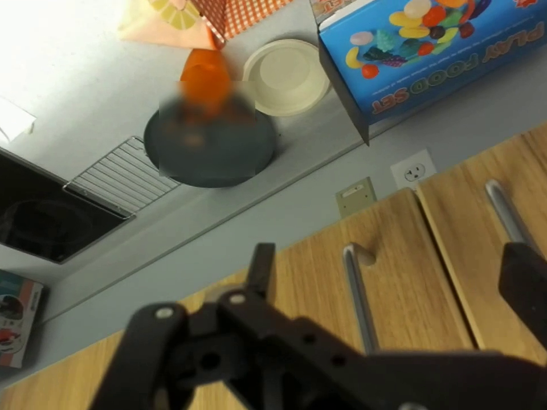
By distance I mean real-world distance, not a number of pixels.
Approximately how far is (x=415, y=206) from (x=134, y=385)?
0.19m

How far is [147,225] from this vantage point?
3.573ft

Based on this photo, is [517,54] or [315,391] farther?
[517,54]

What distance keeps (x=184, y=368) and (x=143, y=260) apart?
39.42 inches

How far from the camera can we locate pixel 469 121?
66.0cm

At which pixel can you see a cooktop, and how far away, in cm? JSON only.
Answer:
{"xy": [15, 199], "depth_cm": 95.8}

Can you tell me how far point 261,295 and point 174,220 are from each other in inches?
37.64

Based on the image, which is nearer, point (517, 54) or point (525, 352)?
point (525, 352)

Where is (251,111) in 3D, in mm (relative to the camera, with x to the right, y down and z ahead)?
(-41, -181, 810)

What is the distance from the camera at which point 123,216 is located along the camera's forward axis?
3.418 ft

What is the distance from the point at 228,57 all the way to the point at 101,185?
433 millimetres

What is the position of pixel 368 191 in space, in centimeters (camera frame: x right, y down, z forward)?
(16.8, -2.4, 72.8)

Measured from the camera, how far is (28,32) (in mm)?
670

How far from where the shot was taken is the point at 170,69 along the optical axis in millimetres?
738

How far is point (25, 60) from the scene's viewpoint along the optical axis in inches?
27.86

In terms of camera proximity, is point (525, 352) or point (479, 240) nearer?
point (525, 352)

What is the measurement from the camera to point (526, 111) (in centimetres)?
60.9

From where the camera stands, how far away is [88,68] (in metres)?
0.73
